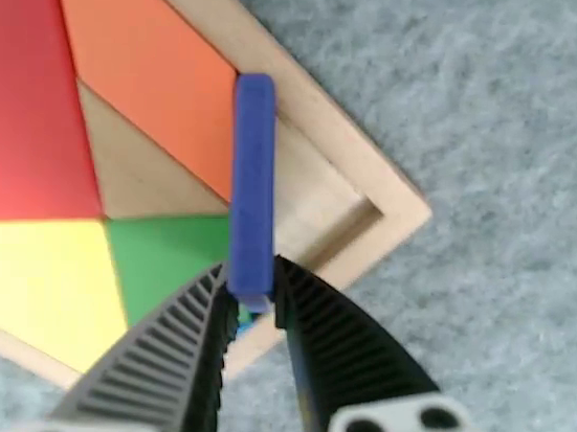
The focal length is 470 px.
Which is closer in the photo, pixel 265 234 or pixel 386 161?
pixel 265 234

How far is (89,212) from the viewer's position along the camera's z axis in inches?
4.81

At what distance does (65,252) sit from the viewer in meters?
0.129

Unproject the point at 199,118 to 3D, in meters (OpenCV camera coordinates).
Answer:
(-0.021, -0.023, 0.111)

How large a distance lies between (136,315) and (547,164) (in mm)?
124

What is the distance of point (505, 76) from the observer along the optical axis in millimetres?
118

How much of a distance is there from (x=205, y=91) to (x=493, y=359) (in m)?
0.133

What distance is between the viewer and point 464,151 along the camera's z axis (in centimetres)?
12.7

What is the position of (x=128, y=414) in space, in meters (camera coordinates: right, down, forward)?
(-0.027, 0.033, 0.080)

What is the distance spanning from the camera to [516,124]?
124mm

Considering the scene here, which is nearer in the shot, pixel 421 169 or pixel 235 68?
pixel 235 68

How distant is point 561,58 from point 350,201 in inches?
2.48

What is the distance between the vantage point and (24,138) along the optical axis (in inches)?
4.37

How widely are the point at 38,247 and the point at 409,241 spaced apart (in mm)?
104

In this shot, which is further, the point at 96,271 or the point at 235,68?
the point at 96,271

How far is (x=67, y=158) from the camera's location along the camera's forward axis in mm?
114

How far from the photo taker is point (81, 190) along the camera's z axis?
11.9 cm

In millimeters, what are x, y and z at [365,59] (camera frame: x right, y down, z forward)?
(19, -38, 115)

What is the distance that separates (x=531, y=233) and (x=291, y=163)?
0.076 metres

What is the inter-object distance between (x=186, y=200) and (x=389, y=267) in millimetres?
64

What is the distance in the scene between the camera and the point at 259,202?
9.8 cm
